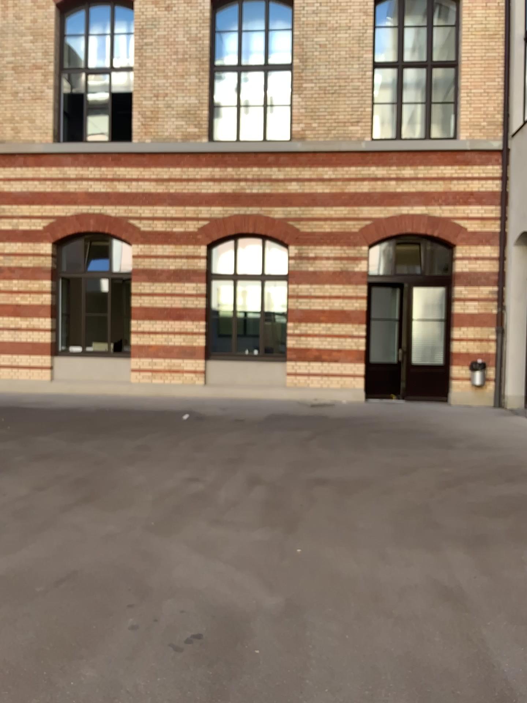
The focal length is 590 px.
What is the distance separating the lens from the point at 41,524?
434 cm

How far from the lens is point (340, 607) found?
3018 millimetres

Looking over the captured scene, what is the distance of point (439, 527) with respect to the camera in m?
4.25

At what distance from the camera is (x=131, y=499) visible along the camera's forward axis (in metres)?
4.90

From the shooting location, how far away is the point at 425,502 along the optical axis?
4812 mm

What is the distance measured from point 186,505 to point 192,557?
3.63ft

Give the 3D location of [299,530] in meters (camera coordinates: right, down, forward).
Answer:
(0.25, 1.29, 4.20)

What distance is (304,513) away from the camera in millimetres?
4574

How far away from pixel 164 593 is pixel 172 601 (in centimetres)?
11

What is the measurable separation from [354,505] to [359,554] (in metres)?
1.04

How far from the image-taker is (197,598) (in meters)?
3.10

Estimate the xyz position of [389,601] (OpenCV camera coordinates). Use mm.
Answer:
(654, 1317, 3082)

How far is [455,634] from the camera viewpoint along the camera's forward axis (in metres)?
2.75

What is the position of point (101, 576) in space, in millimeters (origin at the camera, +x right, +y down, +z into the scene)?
(-937, 1305, 3387)

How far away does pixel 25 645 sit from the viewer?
2.61 meters
